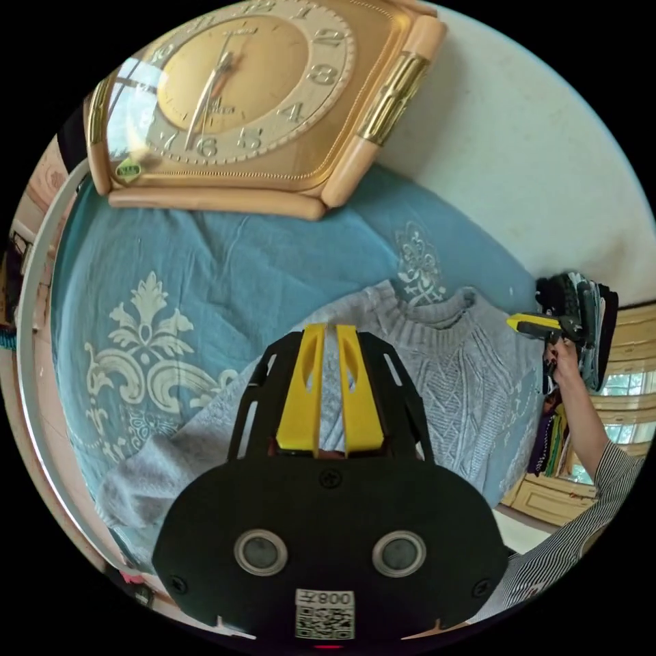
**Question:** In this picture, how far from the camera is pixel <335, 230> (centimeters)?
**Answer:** 29.7 cm.

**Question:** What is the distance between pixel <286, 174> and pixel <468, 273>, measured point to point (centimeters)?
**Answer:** 46.2 cm

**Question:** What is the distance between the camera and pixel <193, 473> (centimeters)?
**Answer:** Roughly 17.7 cm from the viewpoint.

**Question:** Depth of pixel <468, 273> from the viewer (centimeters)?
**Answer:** The camera is 40.3 cm from pixel <468, 273>.

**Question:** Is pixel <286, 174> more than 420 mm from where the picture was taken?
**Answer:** No.

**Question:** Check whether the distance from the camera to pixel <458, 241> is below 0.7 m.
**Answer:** Yes.

